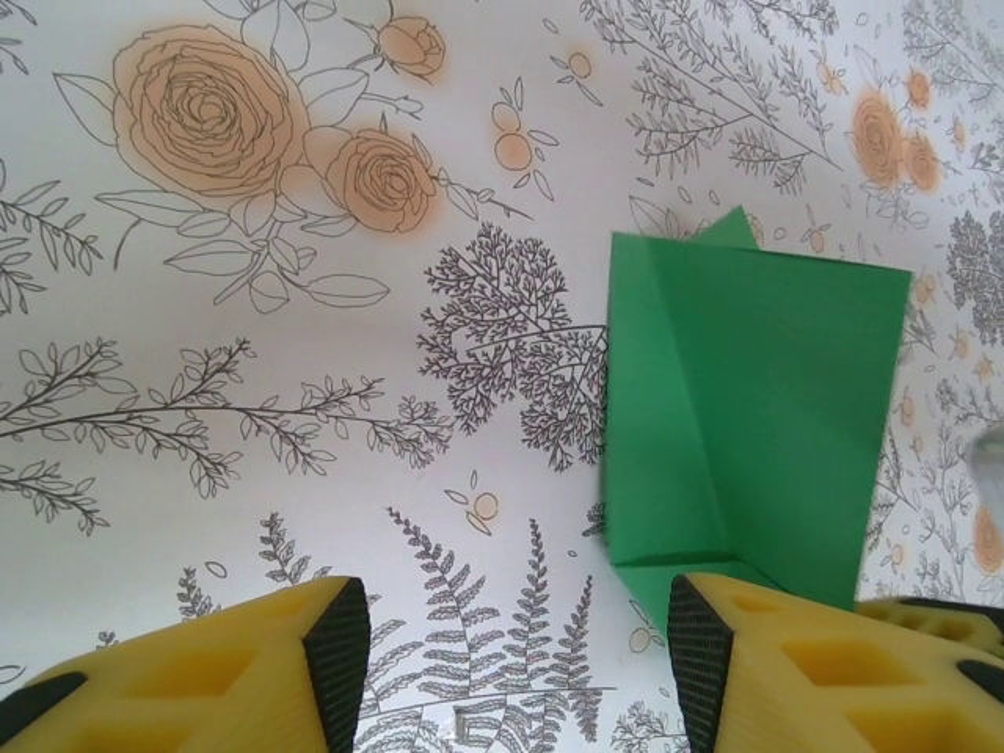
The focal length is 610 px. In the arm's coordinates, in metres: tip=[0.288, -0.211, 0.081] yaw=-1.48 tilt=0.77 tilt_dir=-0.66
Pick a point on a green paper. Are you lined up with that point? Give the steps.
Green paper: at (698, 485)
Going straight down, the gripper lands at: (366, 538)
Gap right in the image ≈ 0.113 m
Gap up in the image ≈ 0.007 m
Image right, in the arm's axes = (cos(yaw), sin(yaw)) = (cos(-1.48), sin(-1.48)) = (0.091, -0.996)
Image up, in the arm's axes = (-sin(yaw), cos(yaw)) = (0.996, 0.091)
Move = gap right · image right + gap up · image up = 0.113 · (0.091, -0.996) + 0.007 · (0.996, 0.091) = (0.017, -0.112) m
Target = tip + move = (0.288, -0.211) + (0.017, -0.112) = (0.305, -0.323) m
Length of the move = √(0.017² + (-0.112)²) = 0.113 m
Lined up (within 0.02 m)? 0.113 ≥ 0.02, so no
